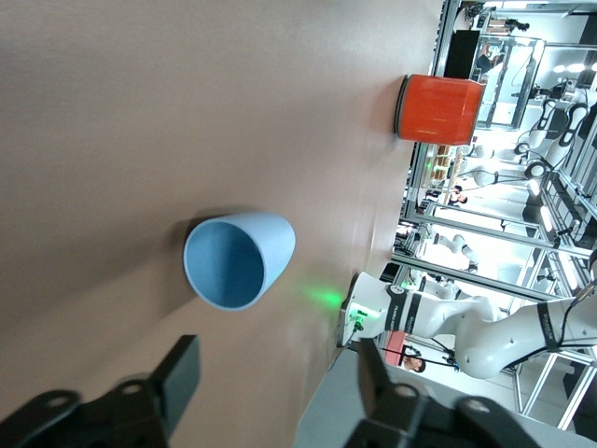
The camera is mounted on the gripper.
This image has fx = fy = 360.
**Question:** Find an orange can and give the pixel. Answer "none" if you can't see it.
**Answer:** (x=438, y=109)

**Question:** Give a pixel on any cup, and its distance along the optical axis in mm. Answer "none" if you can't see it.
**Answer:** (x=238, y=260), 368 millimeters

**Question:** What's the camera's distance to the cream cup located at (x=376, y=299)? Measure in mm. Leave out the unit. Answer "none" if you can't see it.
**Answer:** none

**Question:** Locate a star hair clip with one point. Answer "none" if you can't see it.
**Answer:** none

